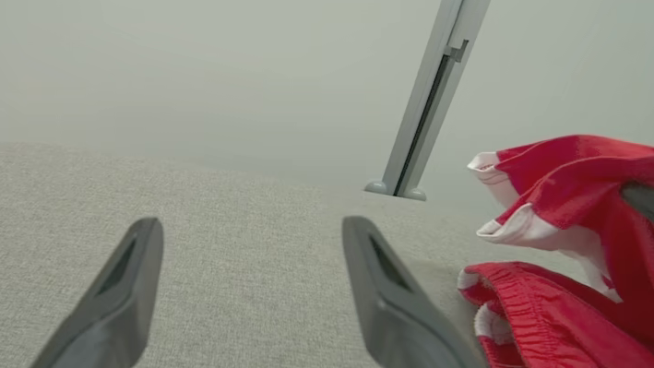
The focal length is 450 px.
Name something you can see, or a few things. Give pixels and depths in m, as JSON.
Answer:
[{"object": "garment", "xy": [595, 336], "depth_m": 0.255}]

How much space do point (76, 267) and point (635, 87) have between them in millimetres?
874

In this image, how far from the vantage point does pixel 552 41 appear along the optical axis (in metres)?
0.76

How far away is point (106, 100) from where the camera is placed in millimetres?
735

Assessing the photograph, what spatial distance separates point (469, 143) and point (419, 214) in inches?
15.82

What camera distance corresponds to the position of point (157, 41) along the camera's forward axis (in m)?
0.70

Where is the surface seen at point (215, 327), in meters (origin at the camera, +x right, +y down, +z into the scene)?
(-0.065, 0.085, 0.257)

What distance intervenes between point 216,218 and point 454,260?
0.653ft

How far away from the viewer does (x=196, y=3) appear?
685 mm

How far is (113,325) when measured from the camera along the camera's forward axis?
0.226 ft

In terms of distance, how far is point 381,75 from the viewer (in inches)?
30.05

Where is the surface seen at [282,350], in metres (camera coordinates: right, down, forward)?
(-0.025, 0.096, 0.255)

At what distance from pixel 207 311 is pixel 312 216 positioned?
0.16m

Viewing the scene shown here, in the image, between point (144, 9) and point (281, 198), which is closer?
point (281, 198)

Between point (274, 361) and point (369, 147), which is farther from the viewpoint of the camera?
point (369, 147)

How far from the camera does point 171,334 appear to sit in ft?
0.80

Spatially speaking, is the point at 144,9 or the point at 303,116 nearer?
the point at 144,9

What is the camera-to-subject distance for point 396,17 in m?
0.73
